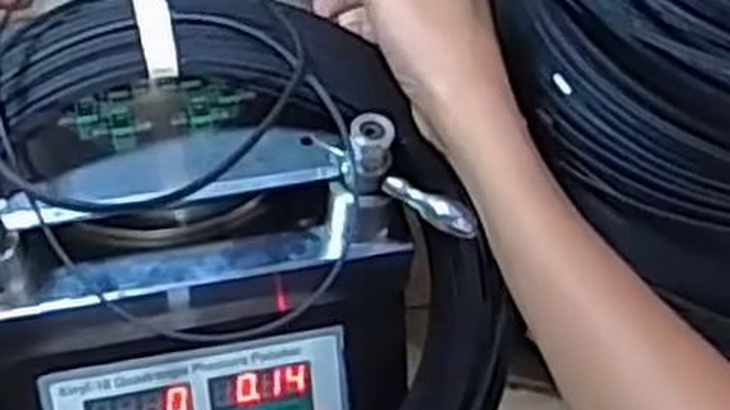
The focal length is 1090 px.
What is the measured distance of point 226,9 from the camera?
47.7 cm

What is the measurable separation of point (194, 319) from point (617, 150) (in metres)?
0.260

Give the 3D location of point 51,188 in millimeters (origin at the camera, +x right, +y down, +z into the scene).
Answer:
(-141, -7, 484)

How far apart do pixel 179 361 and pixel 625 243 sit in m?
0.252

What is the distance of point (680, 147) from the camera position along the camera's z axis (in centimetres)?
55.7

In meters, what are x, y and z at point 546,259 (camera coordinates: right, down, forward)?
(0.071, 0.022, 0.435)

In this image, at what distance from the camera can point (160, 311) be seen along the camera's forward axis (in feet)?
2.117

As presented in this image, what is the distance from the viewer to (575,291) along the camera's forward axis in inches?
16.79

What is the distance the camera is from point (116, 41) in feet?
1.518

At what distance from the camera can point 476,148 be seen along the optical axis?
18.02 inches

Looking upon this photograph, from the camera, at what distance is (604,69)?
1.814 feet

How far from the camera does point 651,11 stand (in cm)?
50.7

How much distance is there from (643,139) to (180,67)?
24.3 cm

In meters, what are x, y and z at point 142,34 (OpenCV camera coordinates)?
(-0.094, -0.072, 0.461)

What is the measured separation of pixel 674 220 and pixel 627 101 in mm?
74

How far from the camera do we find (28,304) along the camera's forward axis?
0.496 metres

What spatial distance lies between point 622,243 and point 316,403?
0.191 metres

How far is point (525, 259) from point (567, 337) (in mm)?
36
